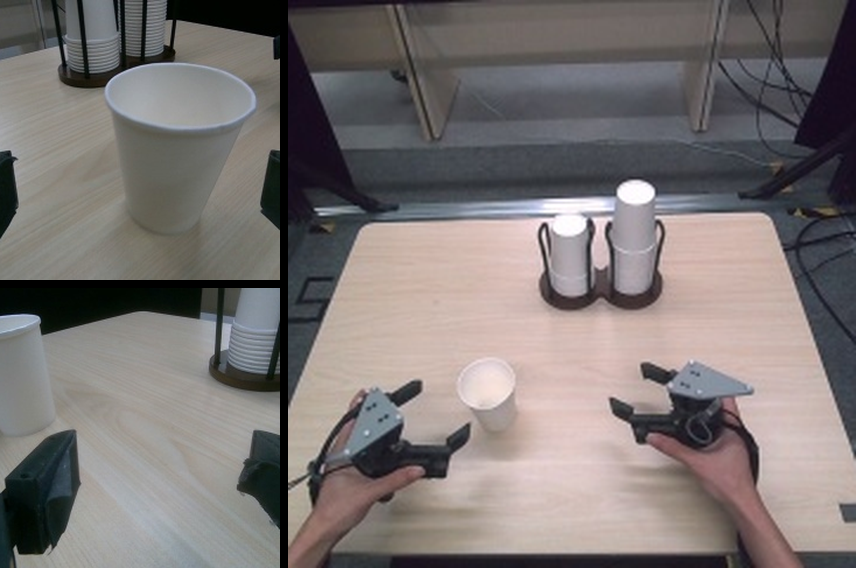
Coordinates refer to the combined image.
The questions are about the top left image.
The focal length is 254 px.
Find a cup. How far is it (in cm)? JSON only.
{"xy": [181, 140], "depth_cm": 11.3}
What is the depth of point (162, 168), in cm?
12.7
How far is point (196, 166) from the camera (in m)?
0.12
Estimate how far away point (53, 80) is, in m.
0.38
